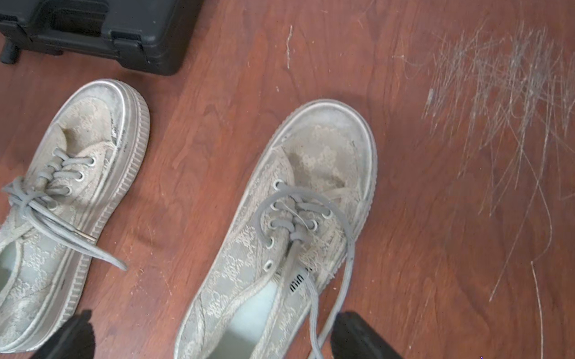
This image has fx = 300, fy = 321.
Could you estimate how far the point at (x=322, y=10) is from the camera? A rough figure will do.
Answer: 14 inches.
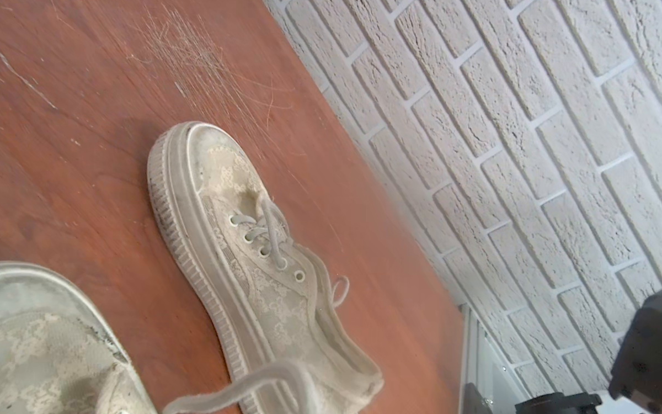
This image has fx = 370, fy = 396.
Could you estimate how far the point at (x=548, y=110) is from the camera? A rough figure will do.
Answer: 24 inches.
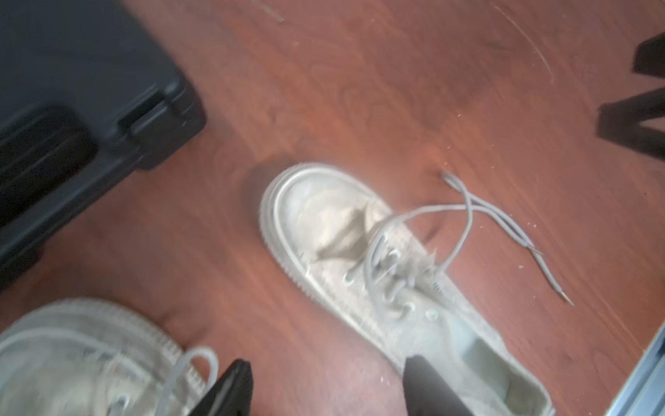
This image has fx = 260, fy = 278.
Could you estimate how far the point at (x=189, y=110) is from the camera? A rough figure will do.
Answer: 8 inches.
